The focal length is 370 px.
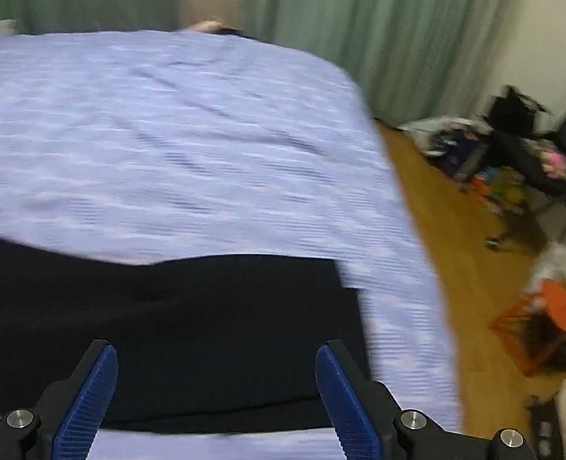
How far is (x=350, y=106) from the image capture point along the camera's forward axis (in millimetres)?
1053

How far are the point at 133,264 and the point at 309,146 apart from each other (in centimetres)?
45.9

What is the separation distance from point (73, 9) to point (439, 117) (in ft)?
8.120

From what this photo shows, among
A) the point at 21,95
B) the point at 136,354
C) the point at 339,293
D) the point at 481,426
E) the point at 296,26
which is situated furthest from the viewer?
the point at 296,26

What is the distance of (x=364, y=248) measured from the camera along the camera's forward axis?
0.591 meters

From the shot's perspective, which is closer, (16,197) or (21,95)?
(16,197)

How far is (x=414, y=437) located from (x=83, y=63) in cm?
111.2

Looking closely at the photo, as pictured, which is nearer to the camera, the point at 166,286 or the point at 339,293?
the point at 166,286

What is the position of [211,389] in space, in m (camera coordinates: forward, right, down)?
(0.356, -0.071, 0.168)

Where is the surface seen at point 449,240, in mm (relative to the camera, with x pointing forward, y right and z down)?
(1599, 786, 42)

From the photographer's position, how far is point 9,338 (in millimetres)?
317

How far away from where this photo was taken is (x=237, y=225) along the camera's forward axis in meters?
0.542

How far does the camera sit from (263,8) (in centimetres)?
182.2

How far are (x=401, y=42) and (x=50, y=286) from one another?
2237 mm

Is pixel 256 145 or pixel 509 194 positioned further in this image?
pixel 509 194

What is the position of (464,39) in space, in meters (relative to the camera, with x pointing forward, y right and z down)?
(1.932, 1.218, -1.204)

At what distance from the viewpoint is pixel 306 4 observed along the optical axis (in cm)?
178.2

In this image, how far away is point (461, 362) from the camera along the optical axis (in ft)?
3.715

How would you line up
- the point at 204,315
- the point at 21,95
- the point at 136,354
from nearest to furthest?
1. the point at 136,354
2. the point at 204,315
3. the point at 21,95

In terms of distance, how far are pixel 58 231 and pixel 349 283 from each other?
42.1 cm

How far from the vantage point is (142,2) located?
1.775m

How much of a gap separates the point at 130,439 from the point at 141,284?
0.632ft

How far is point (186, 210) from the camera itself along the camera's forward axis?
0.536 metres
